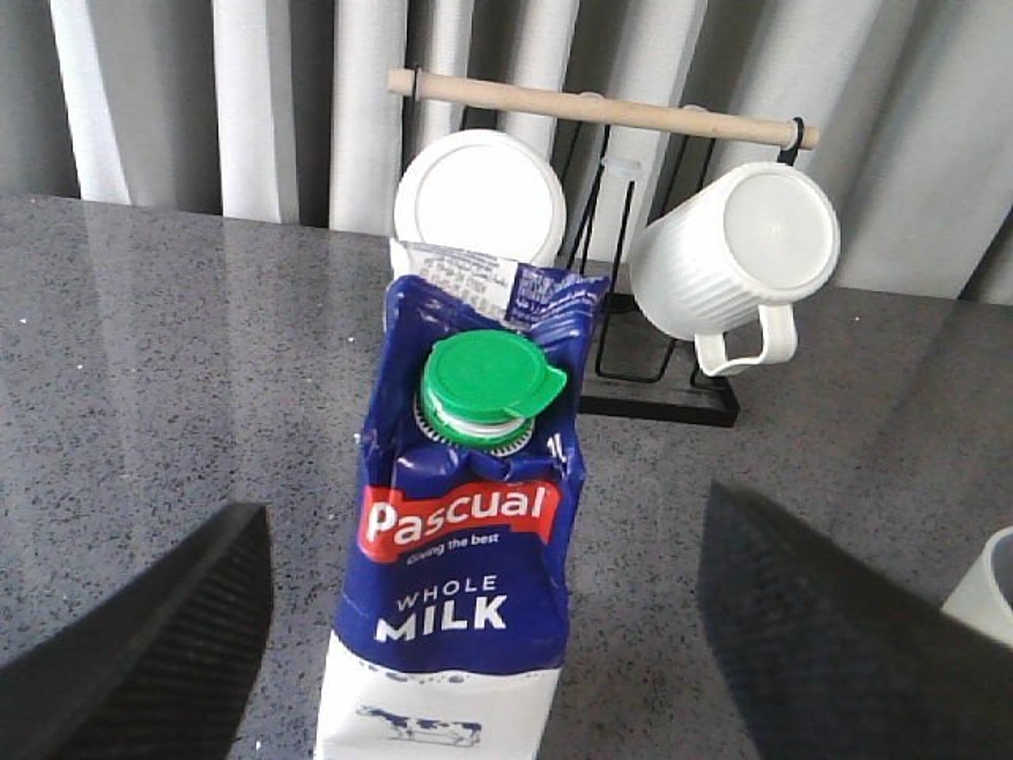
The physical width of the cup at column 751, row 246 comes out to 11.4 centimeters.
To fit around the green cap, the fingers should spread 3.1 centimeters.
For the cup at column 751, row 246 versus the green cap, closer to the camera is the green cap.
